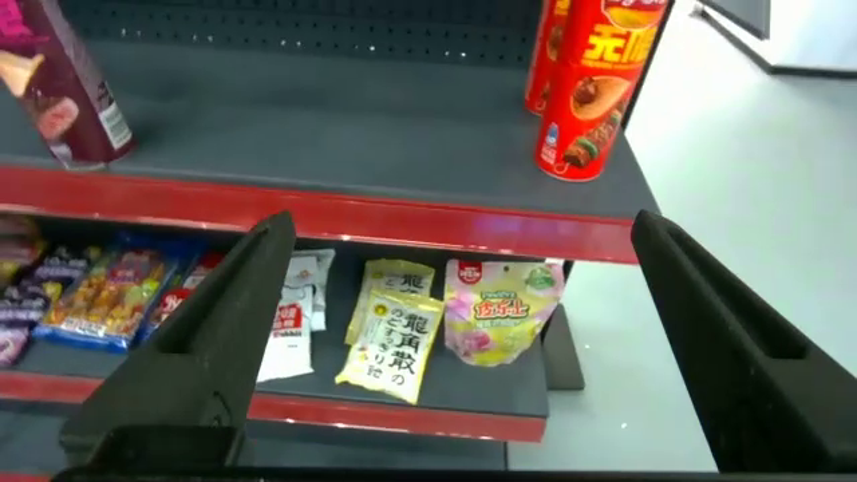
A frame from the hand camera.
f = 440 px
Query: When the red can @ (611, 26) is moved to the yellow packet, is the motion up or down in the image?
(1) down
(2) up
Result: (1) down
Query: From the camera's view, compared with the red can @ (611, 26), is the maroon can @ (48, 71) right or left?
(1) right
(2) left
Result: (2) left
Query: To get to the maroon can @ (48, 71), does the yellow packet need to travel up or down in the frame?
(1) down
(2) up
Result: (2) up
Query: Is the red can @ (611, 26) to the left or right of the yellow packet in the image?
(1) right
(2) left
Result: (1) right
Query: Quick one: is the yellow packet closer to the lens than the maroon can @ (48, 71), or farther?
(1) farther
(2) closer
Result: (1) farther
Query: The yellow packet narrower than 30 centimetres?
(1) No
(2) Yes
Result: (2) Yes
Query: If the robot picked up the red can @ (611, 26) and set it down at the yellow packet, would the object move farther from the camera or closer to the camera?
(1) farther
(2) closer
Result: (1) farther
